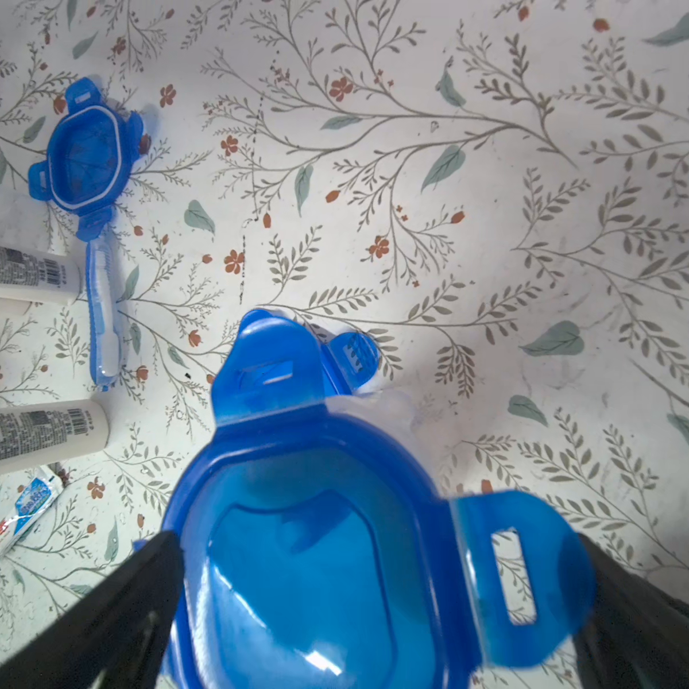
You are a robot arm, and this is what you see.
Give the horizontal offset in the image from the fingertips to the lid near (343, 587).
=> left by 0.7 centimeters
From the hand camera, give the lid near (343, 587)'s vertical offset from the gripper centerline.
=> down by 0.3 centimeters
